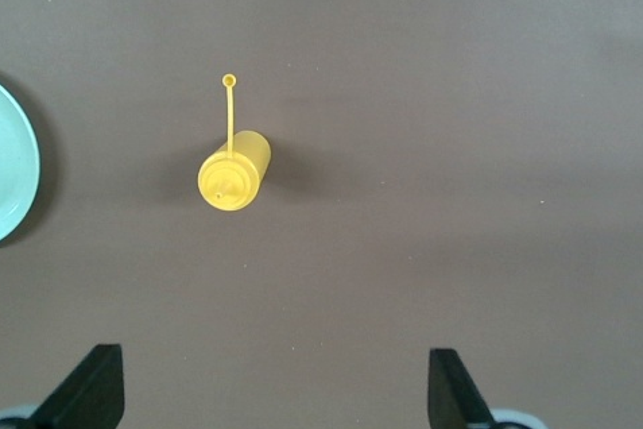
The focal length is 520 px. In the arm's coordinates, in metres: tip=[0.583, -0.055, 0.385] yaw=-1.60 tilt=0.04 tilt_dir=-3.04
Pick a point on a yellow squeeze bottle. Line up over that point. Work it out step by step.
Yellow squeeze bottle: pixel (232, 173)
Spot straight below the gripper: (298, 170)
Gap right in the image ≈ -0.047 m
Gap up in the image ≈ 0.022 m
Image right, in the arm's axes = (cos(yaw), sin(yaw)) = (cos(-1.60), sin(-1.60)) = (-0.029, -1.000)
Image up, in the arm's axes = (-sin(yaw), cos(yaw)) = (1.000, -0.029)
Move = gap right × image right + gap up × image up = -0.047 × (-0.029, -1.000) + 0.022 × (1.000, -0.029) = (0.023, 0.046) m
New position = tip + move = (0.583, -0.055) + (0.023, 0.046) = (0.606, -0.009) m
Length of the move = √(0.023² + 0.046²) = 0.051 m
Lined up already (within 0.02 m)? 0.051 ≥ 0.02, so no
